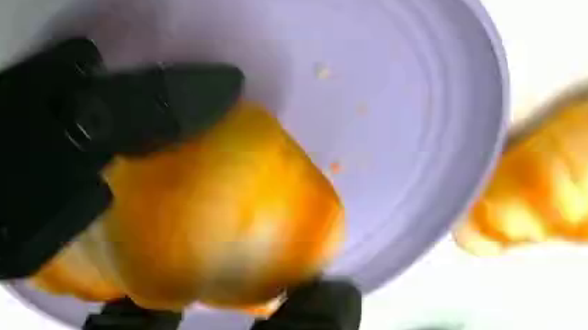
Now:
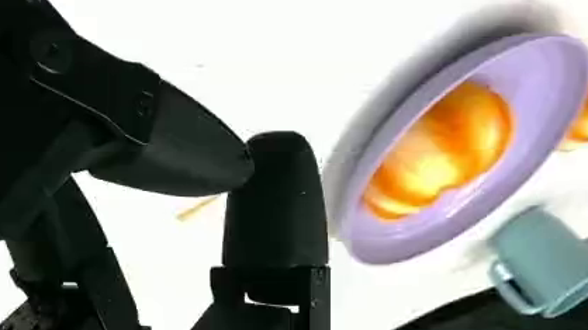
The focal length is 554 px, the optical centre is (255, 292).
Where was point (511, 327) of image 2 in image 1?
out of view
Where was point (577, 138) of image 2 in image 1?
[488, 233]
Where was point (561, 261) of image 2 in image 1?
out of view
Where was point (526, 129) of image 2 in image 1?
[404, 191]
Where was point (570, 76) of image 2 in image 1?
[477, 106]
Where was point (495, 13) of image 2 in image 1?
out of view
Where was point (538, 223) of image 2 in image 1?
out of view
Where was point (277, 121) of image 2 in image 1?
out of view
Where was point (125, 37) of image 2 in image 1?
out of view
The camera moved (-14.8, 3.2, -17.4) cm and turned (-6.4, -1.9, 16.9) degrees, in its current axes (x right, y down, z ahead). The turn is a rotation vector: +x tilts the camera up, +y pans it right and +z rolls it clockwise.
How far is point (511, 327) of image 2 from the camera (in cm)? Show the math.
Match in image 1: out of view, so can't triangulate
Estimated depth ~ 110.0 cm
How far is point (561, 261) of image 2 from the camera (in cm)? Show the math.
Match in image 1: out of view, so can't triangulate
Estimated depth ~ 53.2 cm
